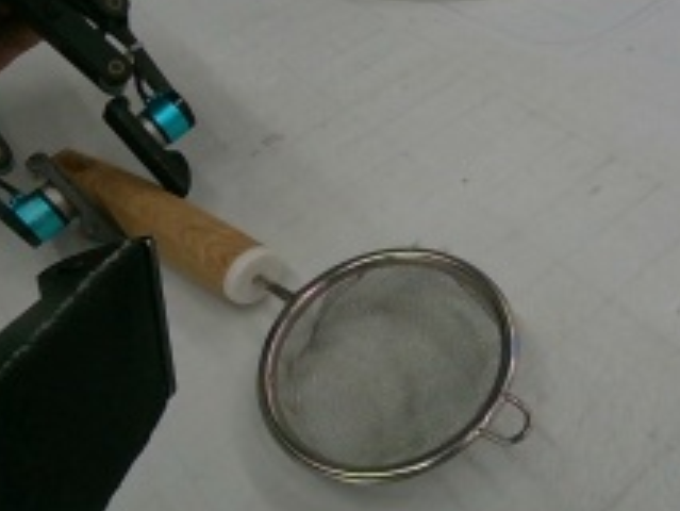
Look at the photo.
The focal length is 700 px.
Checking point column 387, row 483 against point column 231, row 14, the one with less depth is point column 387, row 483.
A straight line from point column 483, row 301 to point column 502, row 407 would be 3.1 centimeters long.
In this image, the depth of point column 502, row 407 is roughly 17.6 centimeters.
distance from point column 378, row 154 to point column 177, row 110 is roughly 7.3 centimeters
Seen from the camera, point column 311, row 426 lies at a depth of 18.8 centimeters.
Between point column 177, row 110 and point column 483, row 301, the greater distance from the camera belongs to point column 177, row 110.
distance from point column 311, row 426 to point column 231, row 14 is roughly 24.4 centimeters
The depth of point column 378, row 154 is 25.7 centimeters.
